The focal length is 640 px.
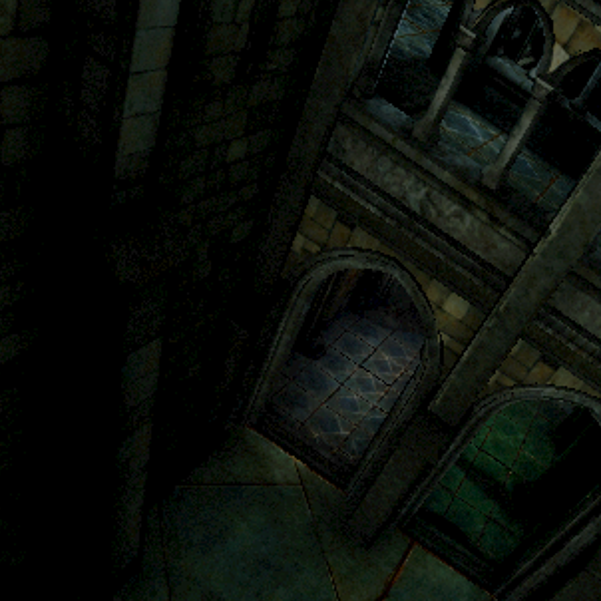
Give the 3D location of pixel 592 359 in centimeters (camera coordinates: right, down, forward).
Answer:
(351, 69, 715)

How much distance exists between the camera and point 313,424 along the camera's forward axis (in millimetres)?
12192

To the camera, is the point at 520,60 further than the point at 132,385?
Yes

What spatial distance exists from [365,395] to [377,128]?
6.87 meters

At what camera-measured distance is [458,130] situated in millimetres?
11439

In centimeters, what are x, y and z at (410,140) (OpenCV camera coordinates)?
(132, -179, 757)

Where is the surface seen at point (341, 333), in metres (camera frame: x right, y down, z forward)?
(0.99, 0.81, 14.61)

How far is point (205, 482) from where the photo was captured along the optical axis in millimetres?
10317

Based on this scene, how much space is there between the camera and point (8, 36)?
15.1 feet

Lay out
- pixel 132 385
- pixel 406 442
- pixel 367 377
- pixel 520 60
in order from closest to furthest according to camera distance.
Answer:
pixel 132 385, pixel 406 442, pixel 367 377, pixel 520 60

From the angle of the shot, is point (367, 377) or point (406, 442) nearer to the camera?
point (406, 442)

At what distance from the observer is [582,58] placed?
6518mm

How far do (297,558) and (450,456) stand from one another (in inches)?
114

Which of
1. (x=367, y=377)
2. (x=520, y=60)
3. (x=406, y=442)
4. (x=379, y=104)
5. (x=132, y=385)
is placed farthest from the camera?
(x=520, y=60)

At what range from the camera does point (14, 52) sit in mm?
4673

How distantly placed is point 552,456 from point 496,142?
701 cm

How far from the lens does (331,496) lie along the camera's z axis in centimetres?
1077

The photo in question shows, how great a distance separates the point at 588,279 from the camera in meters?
6.90

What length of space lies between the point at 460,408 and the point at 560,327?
6.01 ft

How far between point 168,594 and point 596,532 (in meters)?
6.11

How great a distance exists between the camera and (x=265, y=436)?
11461 mm

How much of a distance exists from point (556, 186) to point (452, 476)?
592 centimetres

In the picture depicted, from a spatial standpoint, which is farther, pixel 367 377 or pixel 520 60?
pixel 520 60
